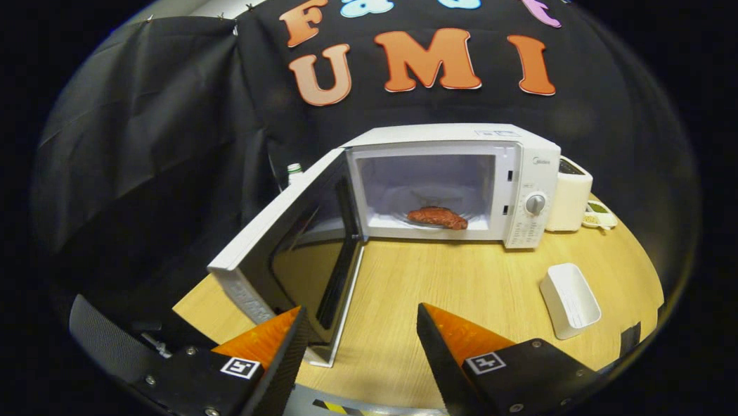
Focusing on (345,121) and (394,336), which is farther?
(345,121)

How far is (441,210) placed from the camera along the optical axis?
0.487 meters

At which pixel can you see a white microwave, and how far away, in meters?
[528, 163], 0.307 meters

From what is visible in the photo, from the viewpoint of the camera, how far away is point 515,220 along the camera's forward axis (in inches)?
14.60

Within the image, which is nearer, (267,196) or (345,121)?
(345,121)

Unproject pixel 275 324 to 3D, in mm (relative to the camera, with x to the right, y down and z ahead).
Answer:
(-53, 77, 109)

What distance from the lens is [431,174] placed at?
667 mm

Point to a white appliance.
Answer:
(571, 195)

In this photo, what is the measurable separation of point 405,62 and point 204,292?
1.007 m

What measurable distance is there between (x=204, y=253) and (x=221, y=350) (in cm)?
96.1

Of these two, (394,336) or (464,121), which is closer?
(394,336)

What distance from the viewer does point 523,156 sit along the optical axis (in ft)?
1.000

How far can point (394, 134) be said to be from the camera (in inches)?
19.30

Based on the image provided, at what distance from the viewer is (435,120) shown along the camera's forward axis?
2.519 feet

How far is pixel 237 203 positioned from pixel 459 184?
931 mm

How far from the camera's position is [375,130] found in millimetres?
666

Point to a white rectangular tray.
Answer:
[569, 300]

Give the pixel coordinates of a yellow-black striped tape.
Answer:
(381, 414)

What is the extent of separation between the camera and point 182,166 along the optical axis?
0.661 m

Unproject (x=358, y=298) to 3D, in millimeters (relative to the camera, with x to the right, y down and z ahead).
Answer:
(-17, 181, 373)

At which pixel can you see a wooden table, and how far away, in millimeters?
(465, 283), 360 millimeters

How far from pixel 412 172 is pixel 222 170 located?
79.2 centimetres
